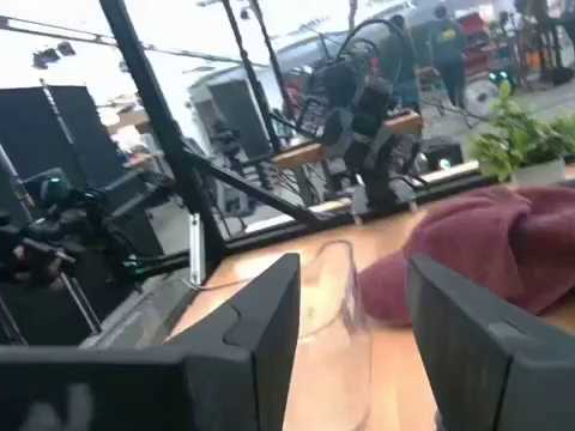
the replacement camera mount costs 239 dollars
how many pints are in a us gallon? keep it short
8 pints
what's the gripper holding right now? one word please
nothing
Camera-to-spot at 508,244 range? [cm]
approximately 35.2 centimetres
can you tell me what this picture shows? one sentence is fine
a dark gripper points over a light wooden table with a clear see-through object and some crumpled fabric on it, with a green plant, robotic equipment and a busy workshop behind.
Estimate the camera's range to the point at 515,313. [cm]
approximately 6.8 centimetres
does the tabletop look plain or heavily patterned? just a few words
plain, light wood tone
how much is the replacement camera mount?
239 dollars
